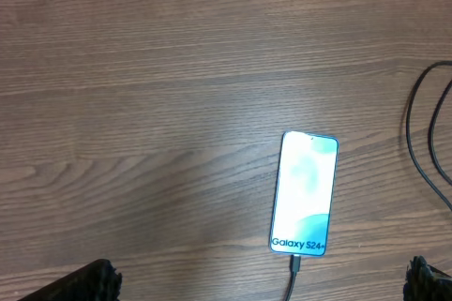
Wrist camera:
the phone at x=308, y=150 lateral offset relative to the gripper: Right by 0.057 meters
the phone at x=308, y=150 depth along approach from the gripper tips: 0.301 meters
